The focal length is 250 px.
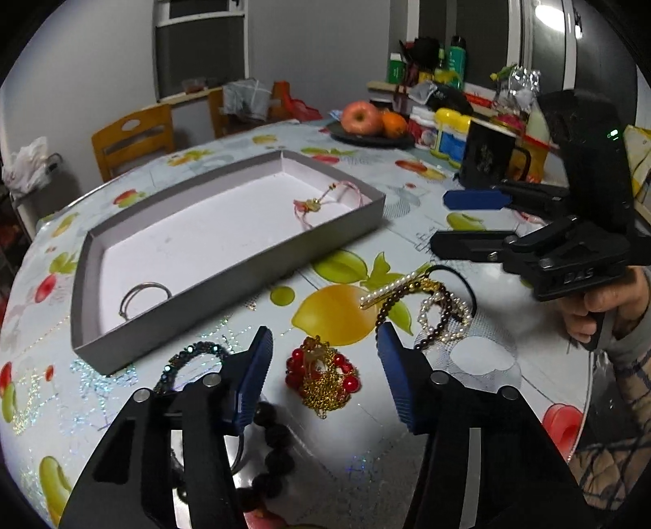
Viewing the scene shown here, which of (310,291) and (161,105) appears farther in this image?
(161,105)

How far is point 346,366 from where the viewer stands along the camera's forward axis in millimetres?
139

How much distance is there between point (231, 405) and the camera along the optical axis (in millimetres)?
67

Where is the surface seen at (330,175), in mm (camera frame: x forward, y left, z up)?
(283, -6, 111)

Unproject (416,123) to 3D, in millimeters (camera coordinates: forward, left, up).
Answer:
(486, -208, 337)

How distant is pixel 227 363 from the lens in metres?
0.086

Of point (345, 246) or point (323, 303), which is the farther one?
point (345, 246)

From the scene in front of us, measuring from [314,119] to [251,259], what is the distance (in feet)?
3.947

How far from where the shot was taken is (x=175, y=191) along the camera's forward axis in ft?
0.858

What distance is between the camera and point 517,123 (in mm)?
415

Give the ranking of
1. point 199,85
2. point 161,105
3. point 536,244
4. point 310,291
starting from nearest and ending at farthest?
point 536,244
point 310,291
point 161,105
point 199,85

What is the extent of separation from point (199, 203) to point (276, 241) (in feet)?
0.471

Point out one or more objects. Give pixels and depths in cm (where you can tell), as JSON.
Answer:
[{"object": "fruit-printed cloth", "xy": [480, 366], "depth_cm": 14.0}, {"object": "shallow grey tray", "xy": [228, 280], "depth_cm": 15.9}, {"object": "dark beaded bracelet", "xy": [191, 352]}, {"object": "thin ring-shaped hoop", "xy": [142, 294]}, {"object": "gold charm", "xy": [313, 205], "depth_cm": 27.1}]

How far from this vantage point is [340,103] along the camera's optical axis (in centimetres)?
113.4

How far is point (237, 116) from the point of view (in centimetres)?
99.4

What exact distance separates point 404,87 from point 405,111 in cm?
11.3

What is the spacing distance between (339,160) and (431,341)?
0.356 m

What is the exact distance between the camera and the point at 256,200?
29.0cm
